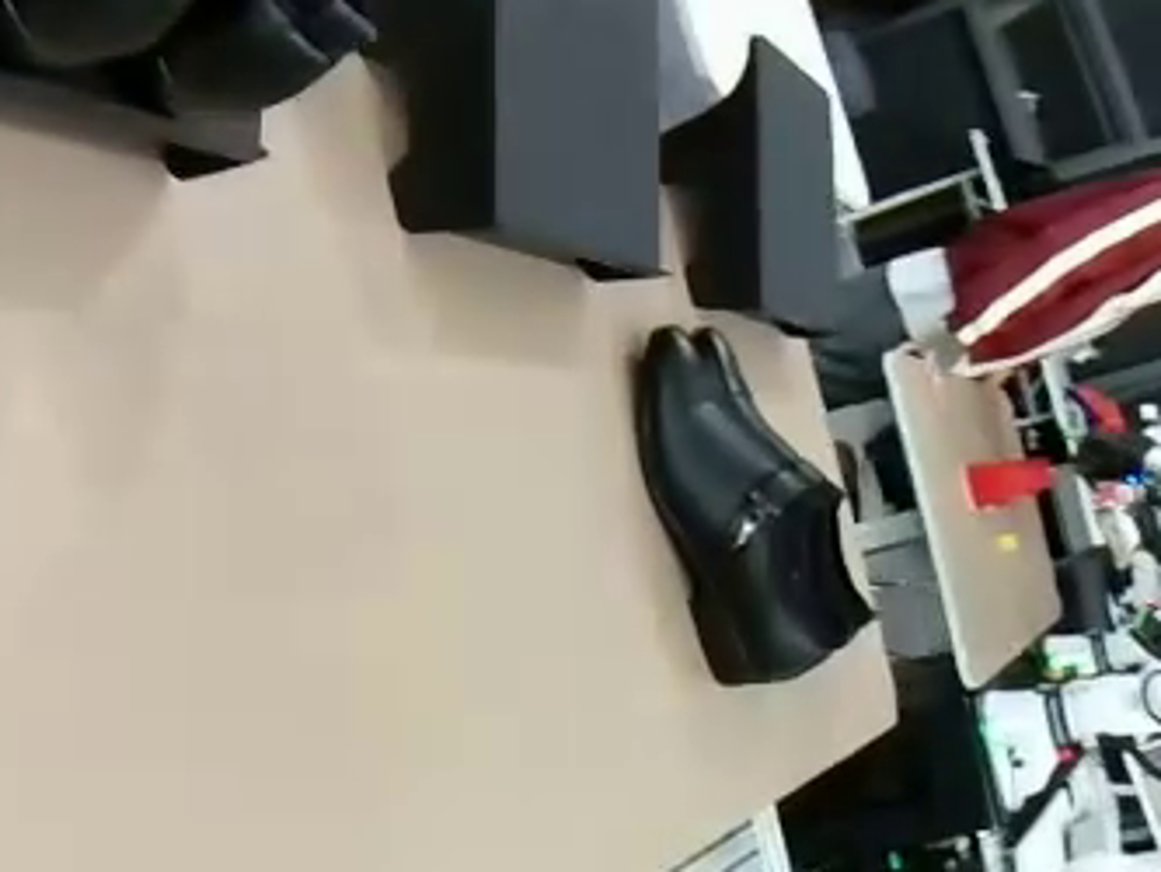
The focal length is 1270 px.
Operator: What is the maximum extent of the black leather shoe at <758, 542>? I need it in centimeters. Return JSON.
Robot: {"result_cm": 26.1}
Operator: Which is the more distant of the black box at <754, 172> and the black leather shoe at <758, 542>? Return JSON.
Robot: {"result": "black box"}
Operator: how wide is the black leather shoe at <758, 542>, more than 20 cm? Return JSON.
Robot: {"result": false}
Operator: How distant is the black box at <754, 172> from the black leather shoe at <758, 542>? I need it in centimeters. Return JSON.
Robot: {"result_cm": 34.8}
